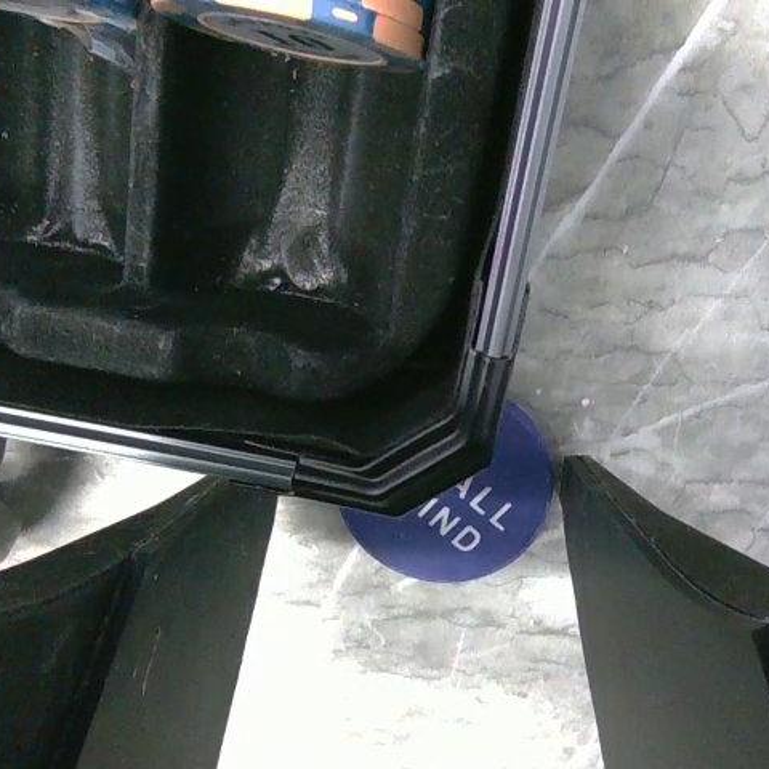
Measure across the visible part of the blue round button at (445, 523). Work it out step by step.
True span ≈ 4.5 cm
Edge pixels: (384, 563), (550, 457)
Span in pixels = √((550 - 384)² + (563 - 457)²) = 197 px
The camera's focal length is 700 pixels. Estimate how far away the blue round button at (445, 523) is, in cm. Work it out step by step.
Depth = focal length · true span / span in pixels = 700 · 4.5 / 197 = 16.0 cm
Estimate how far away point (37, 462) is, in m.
0.160
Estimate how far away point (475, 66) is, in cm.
9.5
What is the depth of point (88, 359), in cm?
10.6
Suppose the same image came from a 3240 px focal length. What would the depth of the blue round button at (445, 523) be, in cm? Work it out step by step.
Depth = focal length · true span / span in pixels = 3240 · 4.5 / 197 = 74.0 cm
